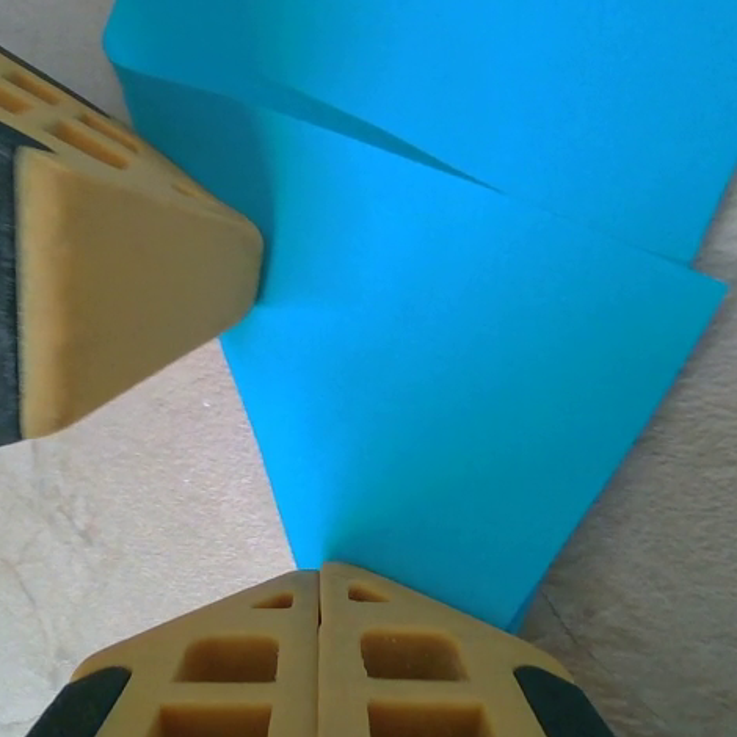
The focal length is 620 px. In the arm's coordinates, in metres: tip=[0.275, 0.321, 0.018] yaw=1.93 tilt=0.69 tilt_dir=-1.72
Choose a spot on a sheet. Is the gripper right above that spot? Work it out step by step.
Sheet: at (482, 361)
Spot straight below the gripper: (349, 577)
Error right in the picture ≈ 0.023 m
Error up in the picture ≈ 0.037 m
Picture right, in the arm's axes = (cos(yaw), sin(yaw)) = (cos(1.93), sin(1.93)) = (-0.352, 0.936)
Picture up, in the arm's axes = (-sin(yaw), cos(yaw)) = (-0.936, -0.352)
Move = error right × picture right + error up × picture up = 0.023 × (-0.352, 0.936) + 0.037 × (-0.936, -0.352) = (-0.043, 0.009) m
New position = tip + move = (0.275, 0.321) + (-0.043, 0.009) = (0.232, 0.330) m
Distance to move = √((-0.043)² + 0.009²) = 0.044 m
Lined up (within 0.02 m)? 0.044 ≥ 0.02, so no
